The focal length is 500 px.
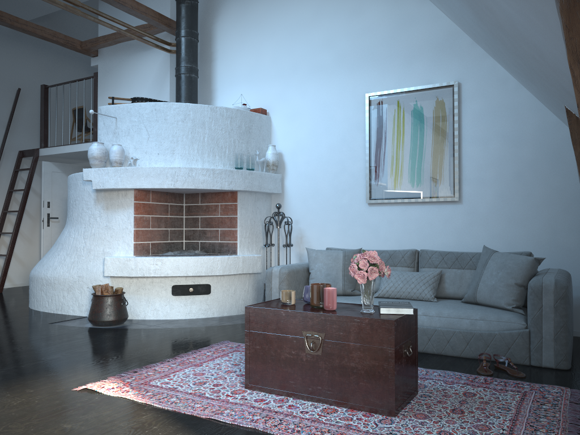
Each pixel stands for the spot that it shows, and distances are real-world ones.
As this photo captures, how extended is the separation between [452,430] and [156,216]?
407 centimetres

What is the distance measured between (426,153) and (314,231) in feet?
4.99

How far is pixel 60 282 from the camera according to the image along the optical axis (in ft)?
18.4

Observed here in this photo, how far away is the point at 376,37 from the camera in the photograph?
5428 millimetres

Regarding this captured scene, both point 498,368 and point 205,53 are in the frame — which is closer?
point 498,368

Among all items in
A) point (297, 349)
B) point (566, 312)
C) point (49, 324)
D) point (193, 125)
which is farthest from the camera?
point (193, 125)

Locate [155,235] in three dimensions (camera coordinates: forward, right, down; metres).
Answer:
(5.57, -1.49, 0.20)

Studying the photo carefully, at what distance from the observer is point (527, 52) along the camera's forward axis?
10.8 feet

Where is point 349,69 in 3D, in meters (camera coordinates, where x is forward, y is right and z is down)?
(5.57, 0.66, -1.64)

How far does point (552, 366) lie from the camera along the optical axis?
11.1 feet

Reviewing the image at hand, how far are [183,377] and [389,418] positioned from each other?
4.48ft

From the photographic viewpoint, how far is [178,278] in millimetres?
5328

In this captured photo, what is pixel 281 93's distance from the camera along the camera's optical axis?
6013 mm

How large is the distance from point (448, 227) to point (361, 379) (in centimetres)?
278

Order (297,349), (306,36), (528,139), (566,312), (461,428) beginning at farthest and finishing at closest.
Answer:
(306,36)
(528,139)
(566,312)
(297,349)
(461,428)

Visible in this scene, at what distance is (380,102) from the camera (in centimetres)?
535

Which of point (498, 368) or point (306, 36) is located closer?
point (498, 368)

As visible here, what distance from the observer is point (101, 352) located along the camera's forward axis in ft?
12.7

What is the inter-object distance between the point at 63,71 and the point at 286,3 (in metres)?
5.04

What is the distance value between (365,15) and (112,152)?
3.09 m

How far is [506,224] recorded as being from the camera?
475 centimetres

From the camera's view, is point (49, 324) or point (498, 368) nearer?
point (498, 368)

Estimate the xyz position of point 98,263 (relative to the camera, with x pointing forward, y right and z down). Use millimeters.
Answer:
(5438, -2070, 500)
